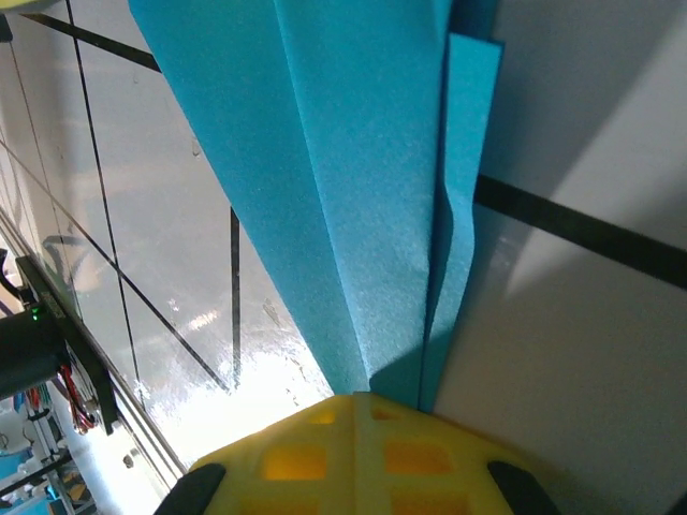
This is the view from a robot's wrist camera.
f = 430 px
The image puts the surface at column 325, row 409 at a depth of 0.082 m.
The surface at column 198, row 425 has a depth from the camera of 0.185 m.
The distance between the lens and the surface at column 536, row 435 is 0.065 m.
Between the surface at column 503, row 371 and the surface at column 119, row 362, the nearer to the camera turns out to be the surface at column 503, row 371.
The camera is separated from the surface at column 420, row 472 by 0.070 m.
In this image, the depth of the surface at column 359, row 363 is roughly 0.087 m.
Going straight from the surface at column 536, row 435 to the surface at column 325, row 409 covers 0.037 m.
